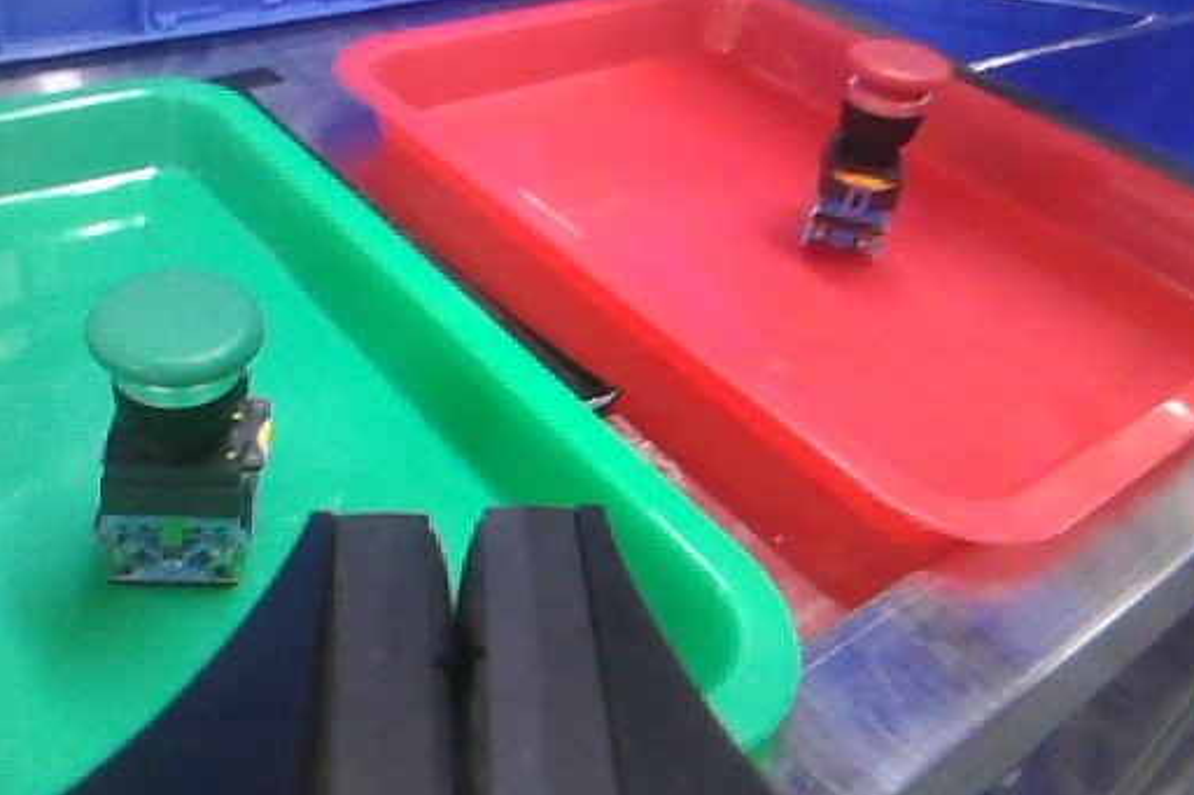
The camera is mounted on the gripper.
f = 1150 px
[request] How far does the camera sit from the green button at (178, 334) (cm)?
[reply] 25.1 centimeters.
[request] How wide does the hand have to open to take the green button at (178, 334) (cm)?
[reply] 3.7 centimeters.
